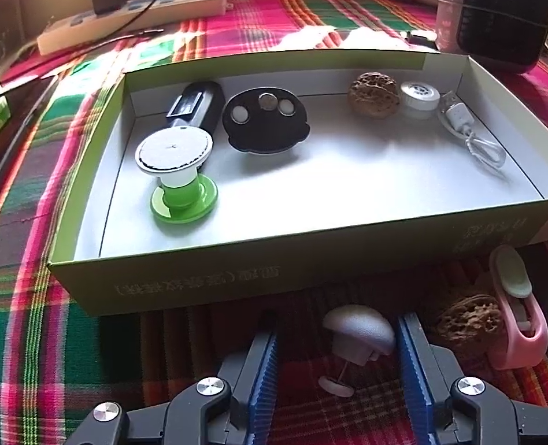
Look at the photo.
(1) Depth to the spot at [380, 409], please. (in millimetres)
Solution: That's 106 mm.
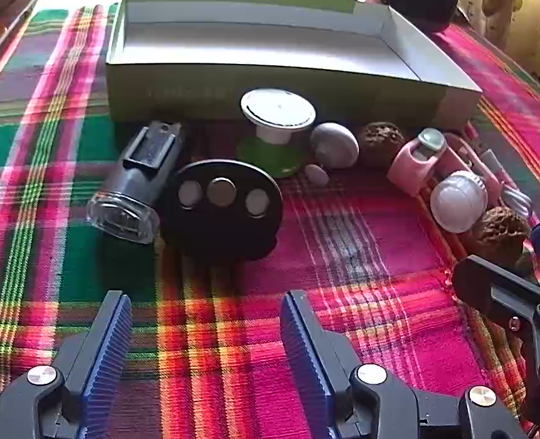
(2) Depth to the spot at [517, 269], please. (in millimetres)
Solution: That's 175 mm.
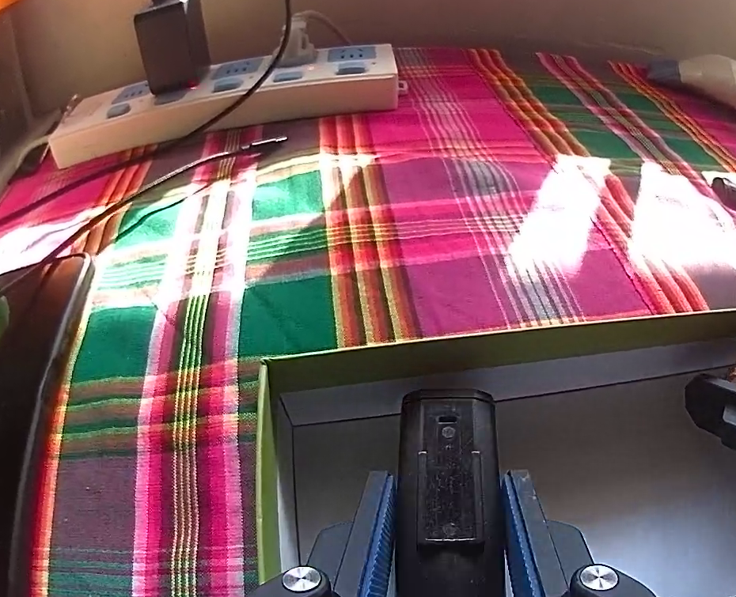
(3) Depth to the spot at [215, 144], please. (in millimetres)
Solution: That's 289 mm.
